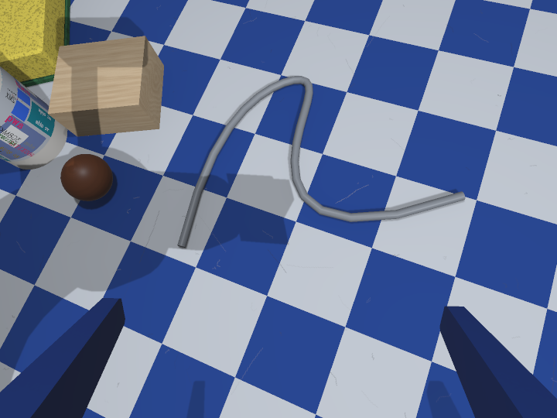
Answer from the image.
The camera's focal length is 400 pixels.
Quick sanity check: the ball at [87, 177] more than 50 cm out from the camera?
no
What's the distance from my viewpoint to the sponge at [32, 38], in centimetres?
29.7 cm
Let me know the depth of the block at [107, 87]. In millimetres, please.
274 mm
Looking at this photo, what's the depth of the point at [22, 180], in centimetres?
30.0 cm
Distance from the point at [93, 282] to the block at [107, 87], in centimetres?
13.4 cm
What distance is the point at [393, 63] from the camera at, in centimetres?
28.8 cm
